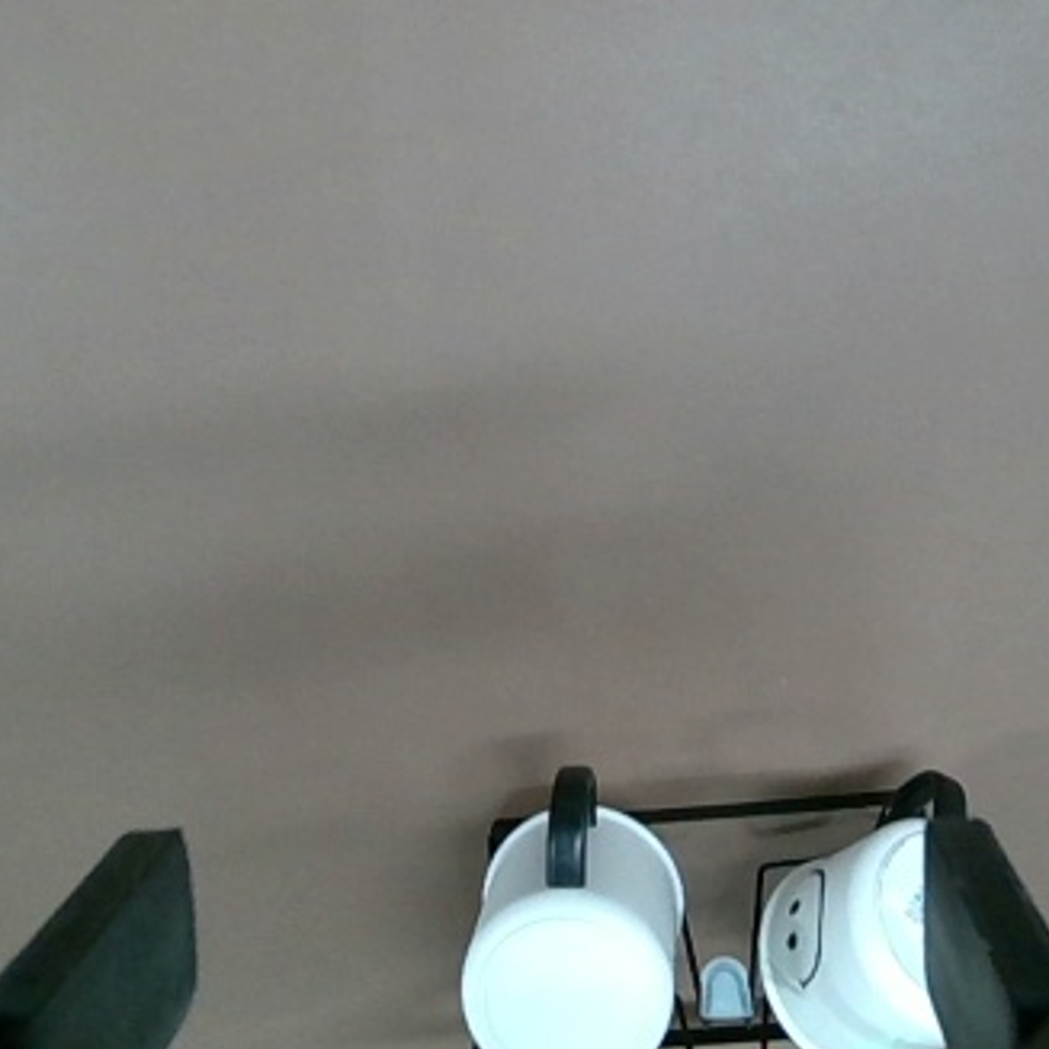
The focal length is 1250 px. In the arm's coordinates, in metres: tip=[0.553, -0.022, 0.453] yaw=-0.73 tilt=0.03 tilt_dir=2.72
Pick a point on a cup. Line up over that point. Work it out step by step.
Cup: at (575, 941)
Spot straight below the gripper: (642, 398)
Gap right in the image ≈ -0.025 m
Gap up in the image ≈ -0.198 m
Image right, in the arm's axes = (cos(yaw), sin(yaw)) = (cos(-0.73), sin(-0.73)) = (0.745, -0.667)
Image up, in the arm's axes = (-sin(yaw), cos(yaw)) = (0.667, 0.745)
Move = gap right × image right + gap up × image up = -0.025 × (0.745, -0.667) + (-0.198) × (0.667, 0.745) = (-0.151, -0.131) m
Goal = tip + move = (0.553, -0.022) + (-0.151, -0.131) = (0.402, -0.153) m
Length of the move = √((-0.151)² + (-0.131)²) = 0.200 m
Lined up already (within 0.02 m)? 0.200 ≥ 0.02, so no
